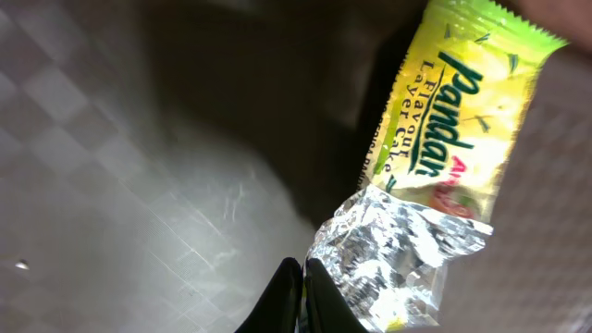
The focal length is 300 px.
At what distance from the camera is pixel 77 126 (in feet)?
0.299

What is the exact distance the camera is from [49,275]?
0.107 meters

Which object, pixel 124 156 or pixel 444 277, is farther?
pixel 444 277

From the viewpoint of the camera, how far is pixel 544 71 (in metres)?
0.130

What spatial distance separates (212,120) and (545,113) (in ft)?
0.496

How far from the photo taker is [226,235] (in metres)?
0.121

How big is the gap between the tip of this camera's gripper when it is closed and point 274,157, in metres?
0.042

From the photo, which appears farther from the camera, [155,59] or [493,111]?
[493,111]

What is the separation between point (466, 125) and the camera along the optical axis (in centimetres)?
11.3

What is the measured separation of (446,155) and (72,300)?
0.152m

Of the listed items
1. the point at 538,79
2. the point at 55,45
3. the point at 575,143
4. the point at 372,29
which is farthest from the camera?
the point at 575,143

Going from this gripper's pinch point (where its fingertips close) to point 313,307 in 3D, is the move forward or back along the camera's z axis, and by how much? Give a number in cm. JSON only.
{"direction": "back", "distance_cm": 3.2}

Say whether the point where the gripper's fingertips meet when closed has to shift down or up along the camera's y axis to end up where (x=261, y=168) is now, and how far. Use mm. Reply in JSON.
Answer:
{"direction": "up", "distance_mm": 33}

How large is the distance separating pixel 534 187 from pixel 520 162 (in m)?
0.023

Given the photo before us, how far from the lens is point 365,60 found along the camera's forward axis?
10.8 cm

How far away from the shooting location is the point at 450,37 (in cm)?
10.7

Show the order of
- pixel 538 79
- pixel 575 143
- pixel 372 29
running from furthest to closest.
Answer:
pixel 575 143 > pixel 538 79 > pixel 372 29

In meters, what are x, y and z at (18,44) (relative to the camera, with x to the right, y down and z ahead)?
(-0.075, -0.033, 0.080)

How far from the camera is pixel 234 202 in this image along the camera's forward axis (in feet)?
0.380

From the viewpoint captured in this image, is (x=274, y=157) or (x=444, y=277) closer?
(x=274, y=157)

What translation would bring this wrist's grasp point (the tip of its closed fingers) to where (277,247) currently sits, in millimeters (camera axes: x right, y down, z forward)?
(-8, 1, 35)

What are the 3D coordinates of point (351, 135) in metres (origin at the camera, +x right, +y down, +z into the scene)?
(0.021, -0.012, 0.118)

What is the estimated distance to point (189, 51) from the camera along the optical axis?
92 millimetres

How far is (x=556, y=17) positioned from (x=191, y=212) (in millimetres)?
169

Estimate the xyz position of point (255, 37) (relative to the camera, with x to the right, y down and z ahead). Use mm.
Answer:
(-14, -41, 95)

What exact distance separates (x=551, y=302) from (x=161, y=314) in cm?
26.4

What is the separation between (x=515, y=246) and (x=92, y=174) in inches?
8.60
